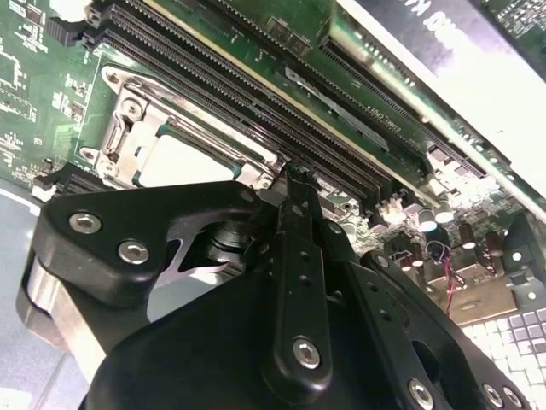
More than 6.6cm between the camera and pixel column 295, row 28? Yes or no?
yes
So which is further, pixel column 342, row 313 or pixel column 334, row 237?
pixel column 334, row 237
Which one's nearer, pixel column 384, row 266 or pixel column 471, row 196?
pixel column 384, row 266
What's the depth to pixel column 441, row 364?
approx. 8.7cm
